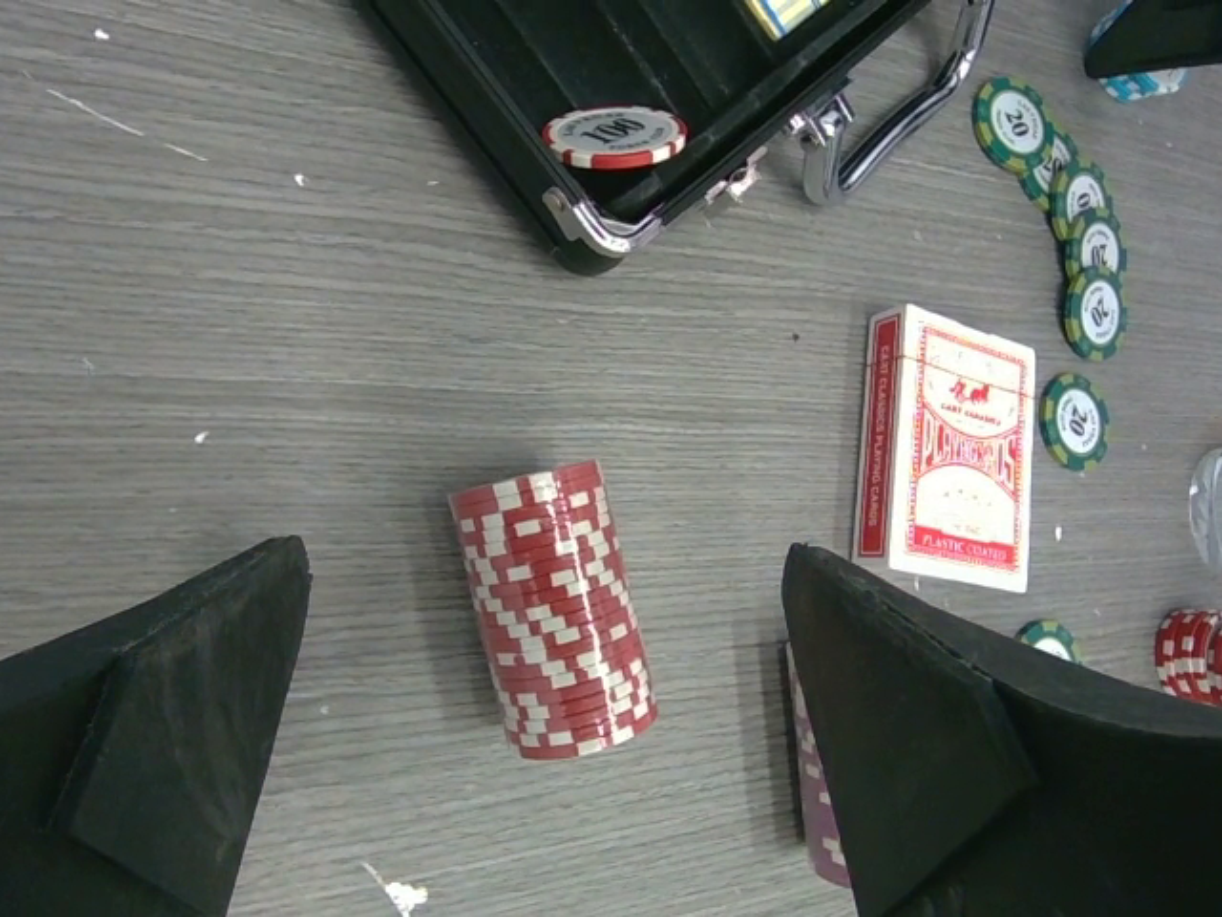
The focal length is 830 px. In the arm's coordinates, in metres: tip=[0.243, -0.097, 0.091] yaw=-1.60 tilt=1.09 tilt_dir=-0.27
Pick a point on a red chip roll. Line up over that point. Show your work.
Red chip roll: at (537, 535)
Spot straight below the gripper: (423, 573)
Offset right in the image ~ 0.017 m
Offset up in the image ~ 0.008 m
Image right, in the arm's axes = (cos(yaw), sin(yaw)) = (cos(-1.60), sin(-1.60)) = (-0.029, -1.000)
Image up, in the arm's axes = (-sin(yaw), cos(yaw)) = (1.000, -0.029)
Move = offset right * image right + offset up * image up = 0.017 * (-0.029, -1.000) + 0.008 * (1.000, -0.029) = (0.008, -0.017) m
Target = tip + move = (0.243, -0.097) + (0.008, -0.017) = (0.251, -0.114) m
Distance to move = sqrt(0.008**2 + (-0.017)**2) = 0.019 m
Lined up before the move (within 0.02 m)? 0.019 < 0.02, so yes
